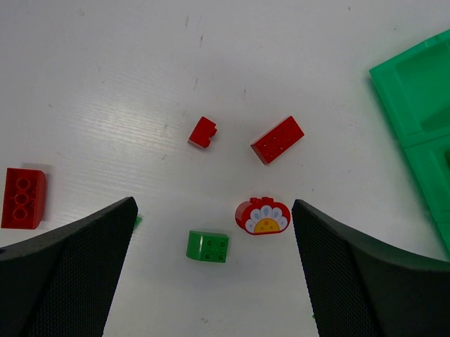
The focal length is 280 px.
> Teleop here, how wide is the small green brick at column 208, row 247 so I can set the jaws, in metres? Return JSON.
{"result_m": 0.034}
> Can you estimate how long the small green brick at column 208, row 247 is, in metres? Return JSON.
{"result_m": 0.048}
